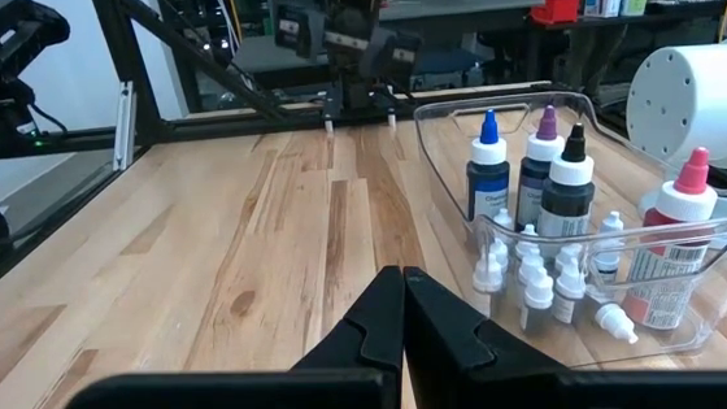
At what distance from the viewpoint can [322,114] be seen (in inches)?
29.47

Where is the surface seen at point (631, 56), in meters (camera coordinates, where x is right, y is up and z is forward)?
(1.914, 1.057, 2.983)

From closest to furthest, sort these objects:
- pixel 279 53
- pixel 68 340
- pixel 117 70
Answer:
pixel 68 340
pixel 117 70
pixel 279 53

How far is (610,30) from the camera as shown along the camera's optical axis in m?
2.73

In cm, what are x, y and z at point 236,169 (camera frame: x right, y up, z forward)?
(-18.0, 5.0, 60.2)

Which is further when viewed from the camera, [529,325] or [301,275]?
[301,275]

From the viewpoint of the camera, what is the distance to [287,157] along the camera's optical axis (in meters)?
0.63

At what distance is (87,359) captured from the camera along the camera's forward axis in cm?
30.0

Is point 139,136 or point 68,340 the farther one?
point 139,136

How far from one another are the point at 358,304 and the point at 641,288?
0.25 meters

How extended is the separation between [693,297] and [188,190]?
528 mm

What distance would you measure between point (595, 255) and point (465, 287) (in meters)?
0.10

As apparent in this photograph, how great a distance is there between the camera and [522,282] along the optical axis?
279mm

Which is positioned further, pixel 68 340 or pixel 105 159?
pixel 105 159

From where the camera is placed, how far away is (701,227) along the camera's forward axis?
0.21 metres

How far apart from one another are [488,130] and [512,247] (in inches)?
3.25

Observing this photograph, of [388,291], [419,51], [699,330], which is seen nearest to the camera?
[388,291]

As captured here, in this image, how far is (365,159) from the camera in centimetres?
59.4

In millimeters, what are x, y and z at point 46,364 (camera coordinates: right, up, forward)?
(-228, -114, 299)

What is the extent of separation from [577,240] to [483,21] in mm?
1028

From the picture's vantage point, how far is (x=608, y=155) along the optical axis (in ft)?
1.77

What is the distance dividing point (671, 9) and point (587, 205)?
127.59 inches

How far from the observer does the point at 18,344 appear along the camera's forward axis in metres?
0.32
